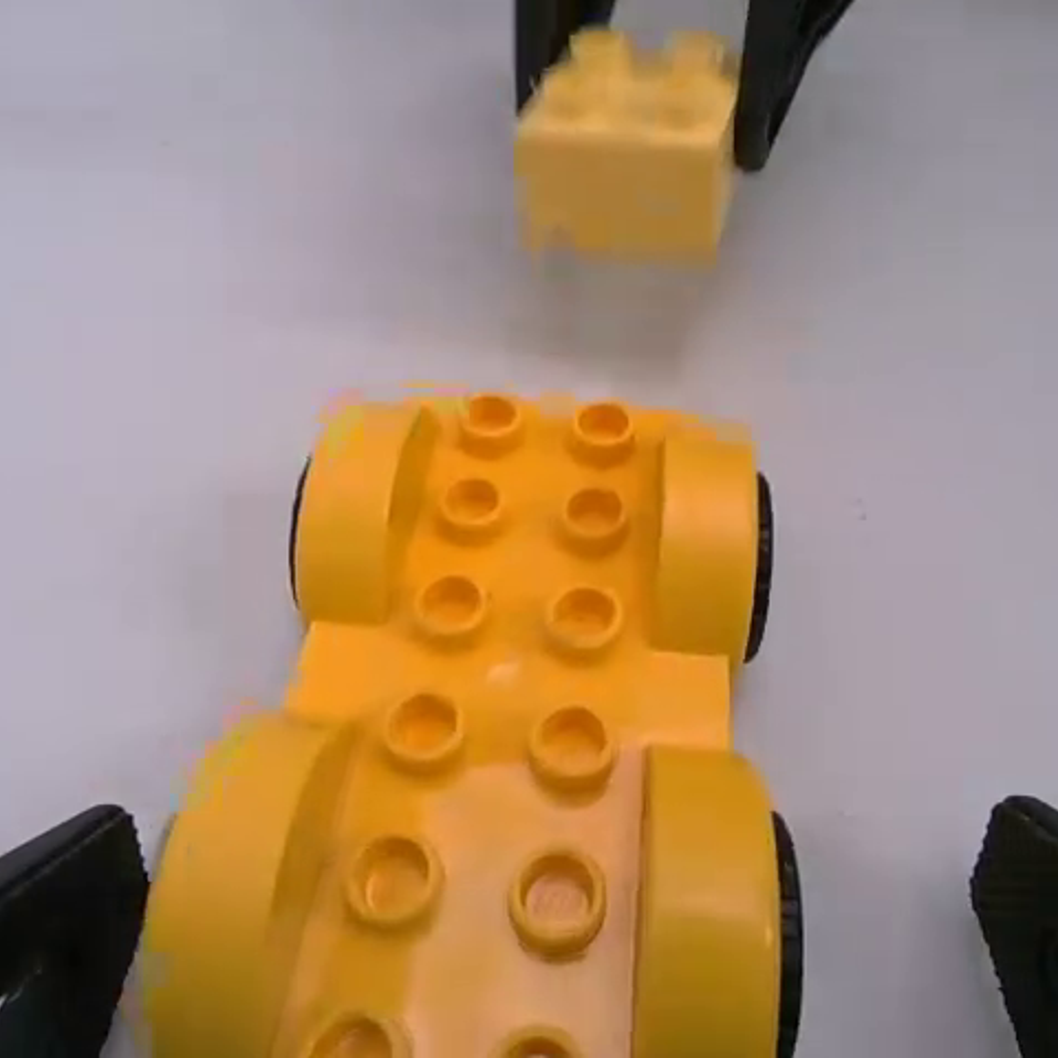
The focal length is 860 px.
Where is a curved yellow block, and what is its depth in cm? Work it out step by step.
Pixel: (708, 904)
Edge pixels: (640, 901), (779, 907)
Span in pixels = √((779 - 640)² + (907 - 901)²) = 139 px
Physical span ≈ 1.3 cm
Depth = focal length · physical span / span in pixels = 860 · 1.3 / 139 = 8.0 cm
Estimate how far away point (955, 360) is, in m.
0.17
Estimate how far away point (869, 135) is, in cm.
22.4
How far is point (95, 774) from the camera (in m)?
0.11
